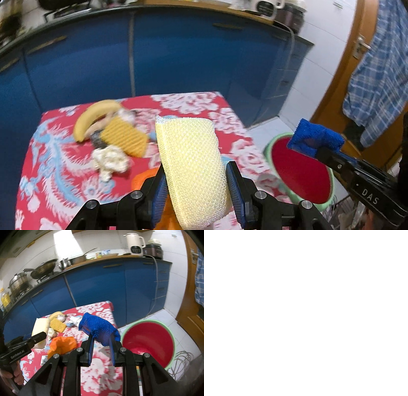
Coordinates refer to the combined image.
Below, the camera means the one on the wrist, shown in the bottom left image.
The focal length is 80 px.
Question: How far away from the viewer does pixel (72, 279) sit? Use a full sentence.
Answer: By my estimate, pixel (72, 279) is 0.513 m from the camera.

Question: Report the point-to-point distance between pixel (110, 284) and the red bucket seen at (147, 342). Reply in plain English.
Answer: Straight-line distance, pixel (110, 284) to the red bucket seen at (147, 342): 0.509 m.

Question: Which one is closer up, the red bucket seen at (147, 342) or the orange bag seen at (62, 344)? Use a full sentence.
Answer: Between the red bucket seen at (147, 342) and the orange bag seen at (62, 344), the one that comes first in depth is the orange bag.

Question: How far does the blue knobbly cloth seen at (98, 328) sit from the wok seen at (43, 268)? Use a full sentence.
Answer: As the crow flies, the wok seen at (43, 268) to the blue knobbly cloth seen at (98, 328) is 0.790 m.

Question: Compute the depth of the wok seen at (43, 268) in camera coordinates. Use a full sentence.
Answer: The wok seen at (43, 268) appears at a camera distance of 0.478 m.

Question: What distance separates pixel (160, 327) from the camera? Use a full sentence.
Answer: In this image, the depth of pixel (160, 327) is roughly 0.279 m.

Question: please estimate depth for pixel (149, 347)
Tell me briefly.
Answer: The distance between the lens and pixel (149, 347) is 0.376 m.

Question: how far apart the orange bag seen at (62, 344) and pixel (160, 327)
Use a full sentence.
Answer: The straight-line distance between the orange bag seen at (62, 344) and pixel (160, 327) is 0.417 m.

